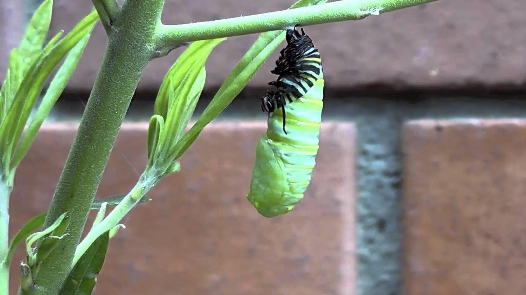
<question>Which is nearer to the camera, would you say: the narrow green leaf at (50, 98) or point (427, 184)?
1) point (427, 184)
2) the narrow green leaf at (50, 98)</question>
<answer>2</answer>
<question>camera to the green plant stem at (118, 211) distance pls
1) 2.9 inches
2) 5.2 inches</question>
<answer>2</answer>
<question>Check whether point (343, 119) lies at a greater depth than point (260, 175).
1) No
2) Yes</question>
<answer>2</answer>
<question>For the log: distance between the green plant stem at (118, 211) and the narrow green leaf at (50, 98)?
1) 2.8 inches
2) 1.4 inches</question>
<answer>2</answer>
